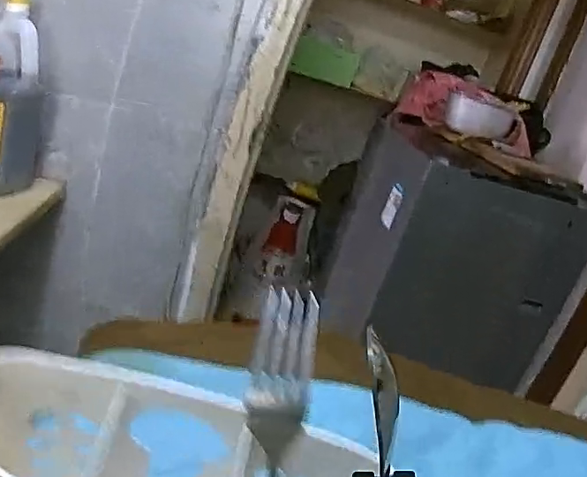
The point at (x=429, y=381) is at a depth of 0.49 metres.
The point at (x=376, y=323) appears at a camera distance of 1.21 metres.
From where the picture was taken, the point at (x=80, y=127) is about 0.70 metres away.
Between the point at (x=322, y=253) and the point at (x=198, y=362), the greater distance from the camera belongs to the point at (x=322, y=253).
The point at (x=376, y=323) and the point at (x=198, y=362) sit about 0.85 metres from each other.
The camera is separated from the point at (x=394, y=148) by 1.31 metres.
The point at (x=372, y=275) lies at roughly 1.24 metres from the camera.
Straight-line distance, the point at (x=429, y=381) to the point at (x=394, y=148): 0.90 metres.
